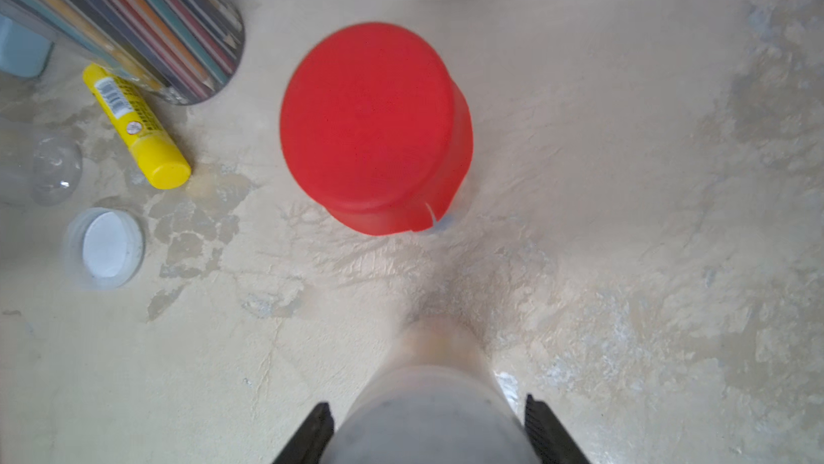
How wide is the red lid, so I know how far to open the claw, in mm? 75 millimetres
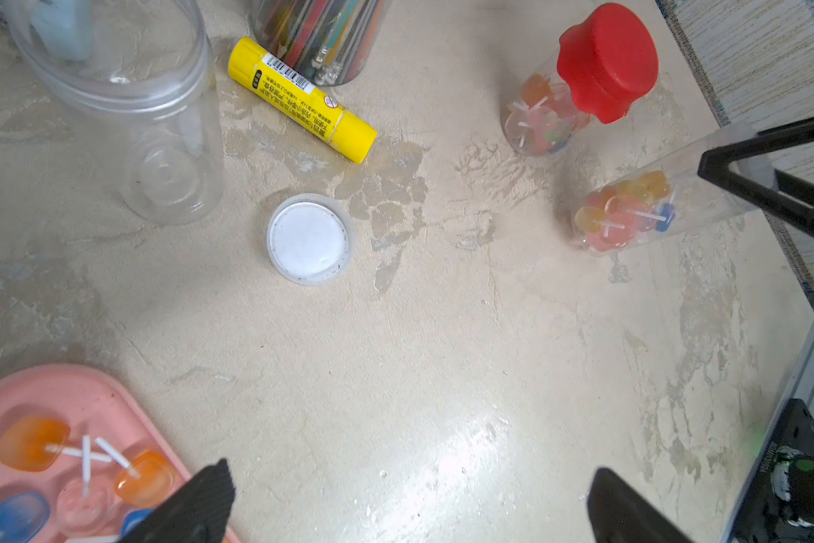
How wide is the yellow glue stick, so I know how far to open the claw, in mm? 25 millimetres
